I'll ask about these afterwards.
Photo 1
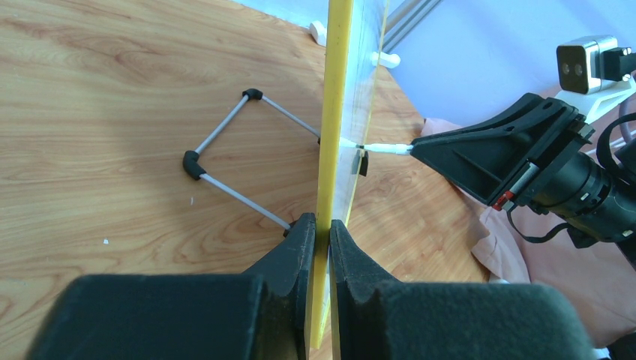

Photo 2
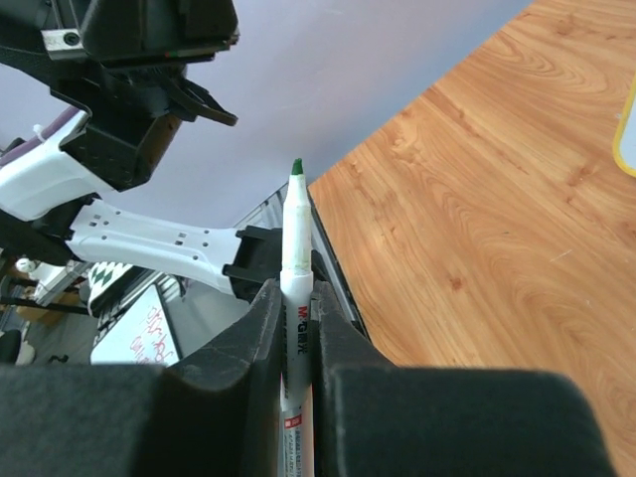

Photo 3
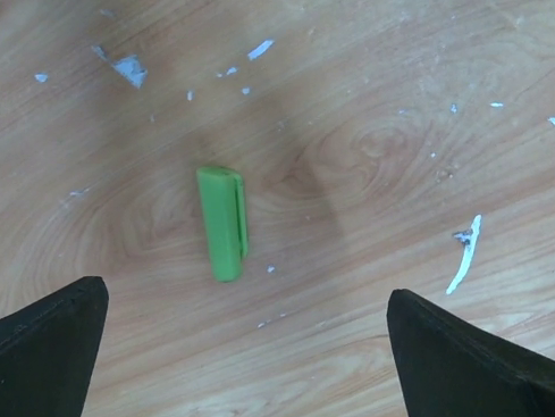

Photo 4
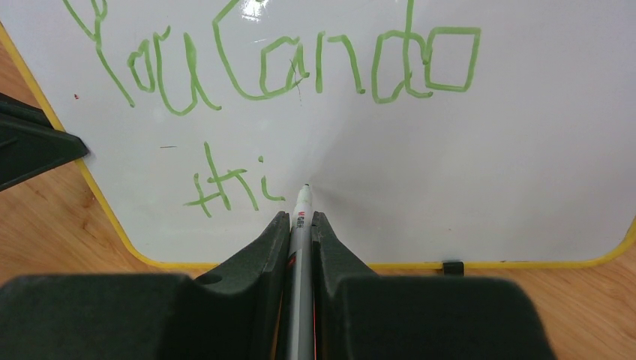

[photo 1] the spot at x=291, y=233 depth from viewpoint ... 4.6 in
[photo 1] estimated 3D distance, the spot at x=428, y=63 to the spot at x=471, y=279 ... 23.0 in
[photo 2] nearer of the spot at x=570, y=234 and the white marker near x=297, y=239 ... the white marker near x=297, y=239
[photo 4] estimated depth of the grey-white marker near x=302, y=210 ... 5.9 in
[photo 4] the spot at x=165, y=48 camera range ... 6.5 in
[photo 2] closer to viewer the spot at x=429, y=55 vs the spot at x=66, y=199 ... the spot at x=66, y=199
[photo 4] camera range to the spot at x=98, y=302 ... 1.3 in
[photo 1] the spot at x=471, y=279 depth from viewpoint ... 19.0 in
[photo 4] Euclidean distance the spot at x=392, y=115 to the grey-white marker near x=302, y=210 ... 2.7 in
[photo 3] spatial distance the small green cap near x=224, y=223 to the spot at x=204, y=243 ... 0.7 in
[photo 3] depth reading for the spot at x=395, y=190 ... 6.9 in
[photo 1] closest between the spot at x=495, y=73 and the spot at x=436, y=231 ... the spot at x=436, y=231
